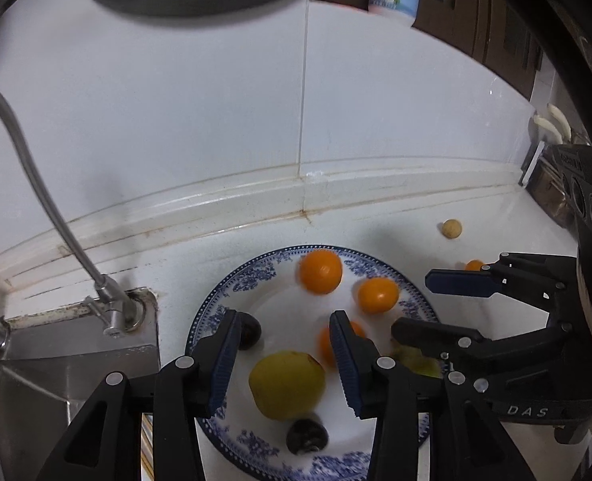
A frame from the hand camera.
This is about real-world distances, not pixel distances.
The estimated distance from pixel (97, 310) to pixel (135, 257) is 10.9 centimetres.
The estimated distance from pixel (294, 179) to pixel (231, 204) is 7.6 centimetres.
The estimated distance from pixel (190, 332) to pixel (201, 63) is 22.5 centimetres.
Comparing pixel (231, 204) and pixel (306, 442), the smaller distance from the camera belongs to pixel (306, 442).
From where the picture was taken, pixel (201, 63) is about 15.7 centimetres away.
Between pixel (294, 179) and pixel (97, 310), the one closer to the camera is pixel (97, 310).
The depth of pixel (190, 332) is 17.3 centimetres.
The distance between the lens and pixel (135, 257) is 24.0 centimetres.
